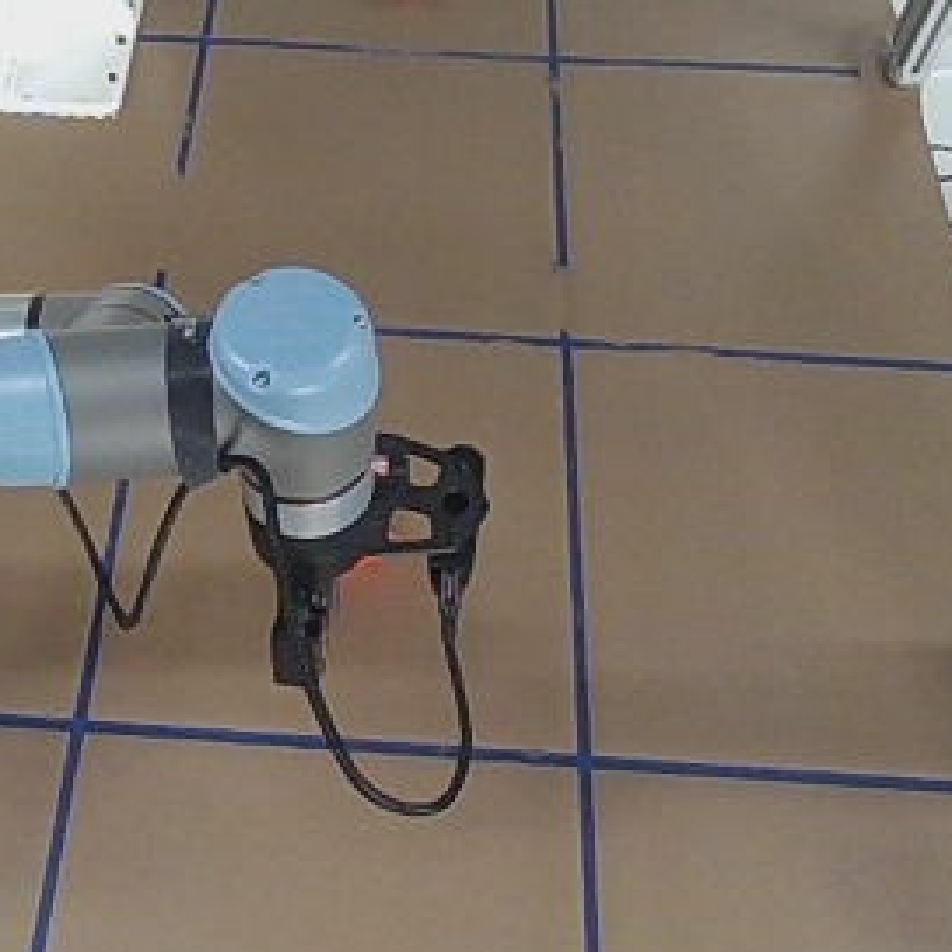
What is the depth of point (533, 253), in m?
1.304
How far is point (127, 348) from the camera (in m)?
0.609
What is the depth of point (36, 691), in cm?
103.9
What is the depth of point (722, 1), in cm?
153.0
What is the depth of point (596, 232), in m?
1.318
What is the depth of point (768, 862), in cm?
96.6
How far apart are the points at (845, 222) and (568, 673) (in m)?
0.592
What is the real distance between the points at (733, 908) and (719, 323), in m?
0.542
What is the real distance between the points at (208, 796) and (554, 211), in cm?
68.6
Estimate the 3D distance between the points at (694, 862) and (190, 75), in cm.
95.0
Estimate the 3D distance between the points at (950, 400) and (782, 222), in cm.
24.7
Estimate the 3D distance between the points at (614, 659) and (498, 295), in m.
0.382
